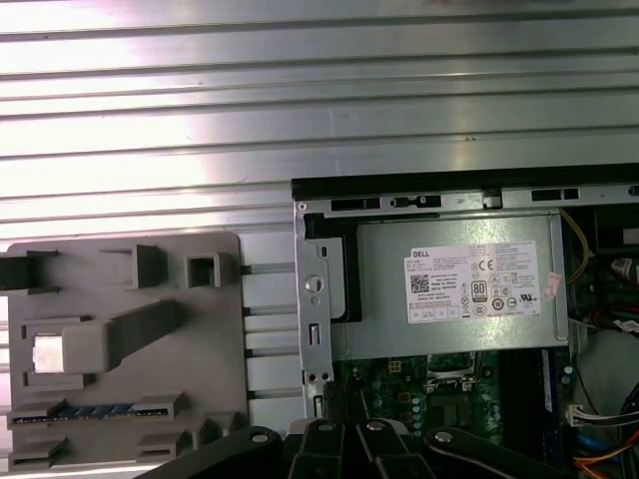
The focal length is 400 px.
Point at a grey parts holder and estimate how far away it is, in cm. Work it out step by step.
Pixel: (154, 381)
Endpoints: (118, 238), (130, 459)
Apparent size = sqrt((130 - 118)^2 + (459 - 238)^2) = 221 px
Real size ≈ 20.7 cm
Depth = focal length * real size / apparent size = 400 * 20.7 / 221 = 37.5 cm
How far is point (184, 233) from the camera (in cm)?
38.2
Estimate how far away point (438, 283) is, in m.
0.225
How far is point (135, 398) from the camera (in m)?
0.369
